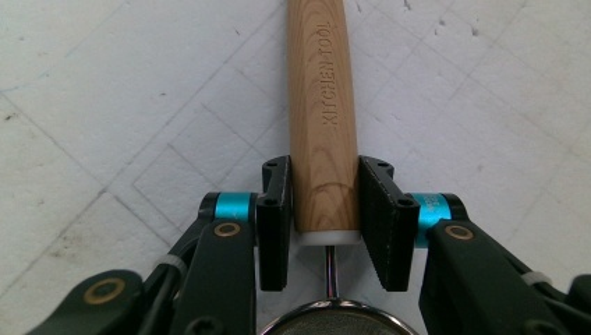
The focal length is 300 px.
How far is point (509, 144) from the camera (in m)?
0.113
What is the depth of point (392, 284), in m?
0.072
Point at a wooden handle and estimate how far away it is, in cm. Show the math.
Location: (322, 137)
Edges: (291, 116), (353, 115)
Size in the image = √((353 - 291)² + (116 - 115)²) = 62 px
Actual size ≈ 1.8 cm
Depth = focal length · actual size / size in the image = 300 · 1.8 / 62 = 8.7 cm
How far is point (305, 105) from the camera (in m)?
0.085
